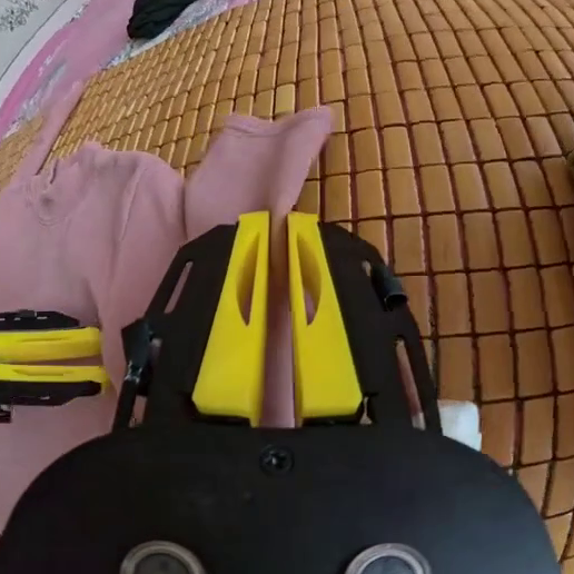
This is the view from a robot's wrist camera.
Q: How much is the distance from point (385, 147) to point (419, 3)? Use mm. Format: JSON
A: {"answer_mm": 222}
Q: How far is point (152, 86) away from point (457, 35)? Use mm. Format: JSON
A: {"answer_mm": 425}
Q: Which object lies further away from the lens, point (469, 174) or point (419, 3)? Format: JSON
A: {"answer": "point (419, 3)"}
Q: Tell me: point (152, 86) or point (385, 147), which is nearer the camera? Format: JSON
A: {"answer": "point (385, 147)"}
